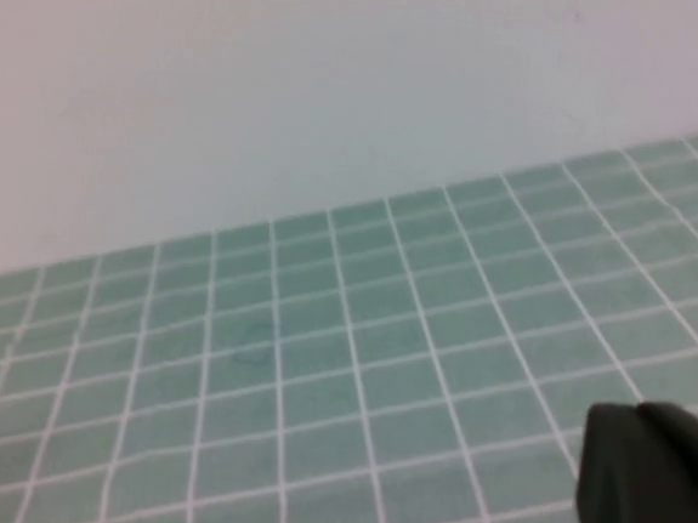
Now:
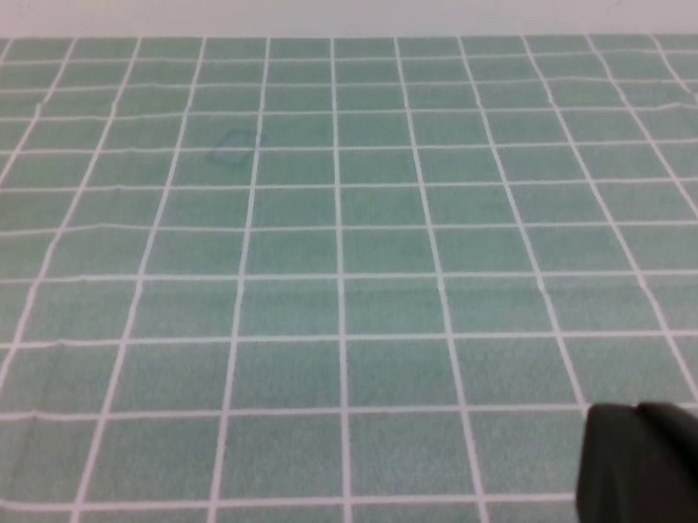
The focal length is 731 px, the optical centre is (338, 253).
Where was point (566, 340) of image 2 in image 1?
hidden
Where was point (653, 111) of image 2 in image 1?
[637, 233]
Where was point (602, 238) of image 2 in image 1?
[613, 383]
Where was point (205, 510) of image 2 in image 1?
out of view
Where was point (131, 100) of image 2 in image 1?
[158, 310]
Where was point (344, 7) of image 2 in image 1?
[334, 182]
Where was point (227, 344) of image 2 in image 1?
out of view
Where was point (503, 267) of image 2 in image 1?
[523, 432]
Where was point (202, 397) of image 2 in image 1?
out of view
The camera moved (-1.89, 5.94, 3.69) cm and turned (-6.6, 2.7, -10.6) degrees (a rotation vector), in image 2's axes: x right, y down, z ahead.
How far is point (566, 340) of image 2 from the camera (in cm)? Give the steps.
Match in image 1: hidden, so can't triangulate
Depth by eye ≈ 34.3 cm
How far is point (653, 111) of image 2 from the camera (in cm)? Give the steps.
Match in image 1: (637, 233)
Lens distortion: small
With the camera's turn undone = (637, 233) rotated by (6.6, -2.7, 10.6) degrees = (605, 201)
Shift in y = 201 - 111 = 90 px
Pixels from centre = 201 - 253 = -52 px
Depth = (focal length · move down - pixels from centre · move ahead) / shift = (731 · 5.94 - (-52) · 3.69) / 90 = (4342.14 - (-191.88)) / 90 = 4534.02 / 90 = 50.4 cm
